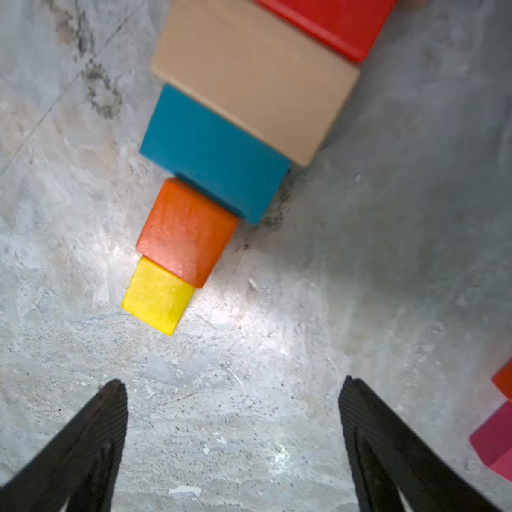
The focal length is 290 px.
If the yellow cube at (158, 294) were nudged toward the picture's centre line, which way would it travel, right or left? Right
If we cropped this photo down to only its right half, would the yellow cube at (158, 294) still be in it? No
